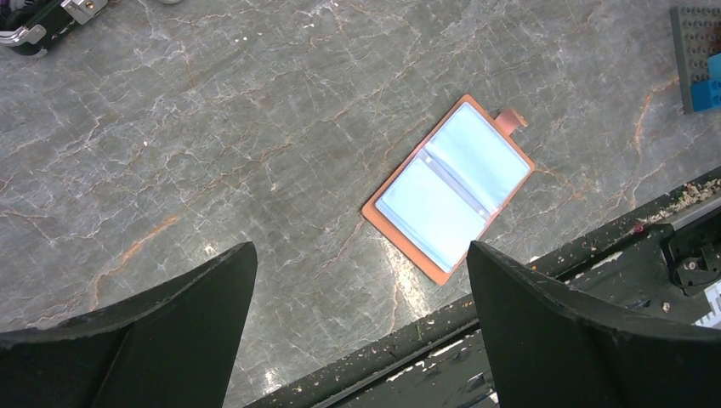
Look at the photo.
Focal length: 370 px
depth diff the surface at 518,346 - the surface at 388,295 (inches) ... -9.2
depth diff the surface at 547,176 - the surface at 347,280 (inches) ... 2.2
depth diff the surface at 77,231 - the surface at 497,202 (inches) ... -3.0
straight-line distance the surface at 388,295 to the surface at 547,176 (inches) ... 8.2
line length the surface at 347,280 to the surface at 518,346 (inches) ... 9.2
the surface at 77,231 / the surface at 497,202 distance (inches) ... 14.1
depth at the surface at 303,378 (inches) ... 12.4
